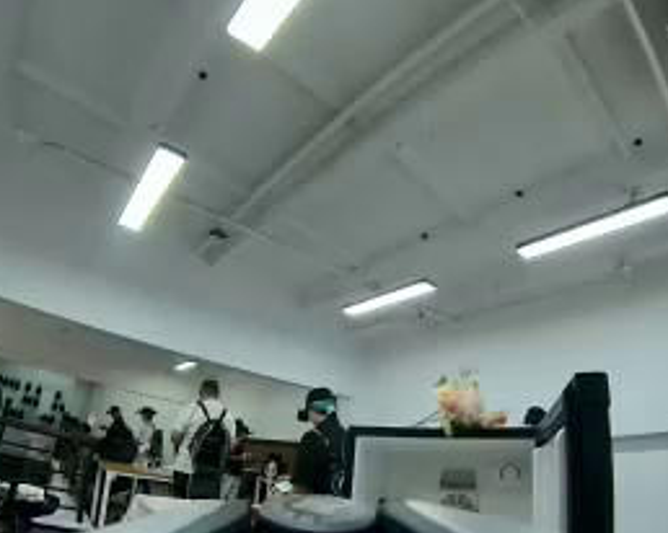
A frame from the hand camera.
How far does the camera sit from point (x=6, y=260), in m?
About 3.51 meters

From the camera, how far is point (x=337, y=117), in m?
About 2.82 meters

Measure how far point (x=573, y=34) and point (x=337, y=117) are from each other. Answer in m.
About 1.67 meters

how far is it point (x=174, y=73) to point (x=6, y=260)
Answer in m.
About 2.84 meters

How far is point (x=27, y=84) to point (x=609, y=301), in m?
About 5.93 meters

